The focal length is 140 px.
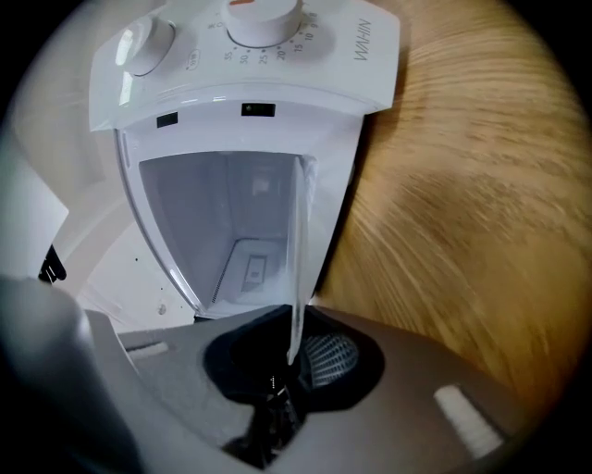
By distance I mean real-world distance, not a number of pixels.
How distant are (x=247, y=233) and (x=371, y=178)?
43.3cm

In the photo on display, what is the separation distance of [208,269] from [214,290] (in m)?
0.056

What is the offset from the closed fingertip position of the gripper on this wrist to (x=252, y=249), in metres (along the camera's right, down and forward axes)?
(-0.143, -0.009, 0.351)

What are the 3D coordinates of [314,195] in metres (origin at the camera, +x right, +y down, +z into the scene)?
(0.017, -0.038, 0.128)

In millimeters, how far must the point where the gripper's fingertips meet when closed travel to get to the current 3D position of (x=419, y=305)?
92

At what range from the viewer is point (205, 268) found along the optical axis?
0.875 ft

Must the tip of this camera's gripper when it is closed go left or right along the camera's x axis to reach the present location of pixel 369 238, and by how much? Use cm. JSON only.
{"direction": "right", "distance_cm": 7.2}

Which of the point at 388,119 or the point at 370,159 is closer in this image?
the point at 388,119

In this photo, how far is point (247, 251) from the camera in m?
0.447

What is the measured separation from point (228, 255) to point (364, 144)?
0.425 meters

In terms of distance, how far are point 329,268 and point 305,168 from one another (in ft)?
0.472

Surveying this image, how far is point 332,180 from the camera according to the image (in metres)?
0.120

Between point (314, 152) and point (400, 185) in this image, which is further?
point (314, 152)

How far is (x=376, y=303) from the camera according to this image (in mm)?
96

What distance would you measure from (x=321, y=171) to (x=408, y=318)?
0.127 meters

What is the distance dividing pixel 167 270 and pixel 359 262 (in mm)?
274

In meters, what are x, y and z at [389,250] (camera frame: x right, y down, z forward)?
(0.068, 0.010, 0.090)

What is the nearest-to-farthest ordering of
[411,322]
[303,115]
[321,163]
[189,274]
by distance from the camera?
[411,322] → [303,115] → [321,163] → [189,274]

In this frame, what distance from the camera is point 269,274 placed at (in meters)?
0.405

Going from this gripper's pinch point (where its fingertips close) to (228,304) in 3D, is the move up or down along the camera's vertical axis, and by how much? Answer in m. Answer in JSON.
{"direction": "down", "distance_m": 0.101}

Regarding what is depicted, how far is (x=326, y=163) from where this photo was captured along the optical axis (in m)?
0.110

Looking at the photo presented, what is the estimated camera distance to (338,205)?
0.442 feet

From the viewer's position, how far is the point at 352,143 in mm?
100

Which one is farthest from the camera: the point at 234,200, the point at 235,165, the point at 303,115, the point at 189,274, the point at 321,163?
the point at 234,200

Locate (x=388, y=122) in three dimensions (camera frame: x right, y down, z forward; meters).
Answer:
(0.073, -0.091, 0.081)

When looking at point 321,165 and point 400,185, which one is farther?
point 321,165

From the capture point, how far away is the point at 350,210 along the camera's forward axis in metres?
0.153
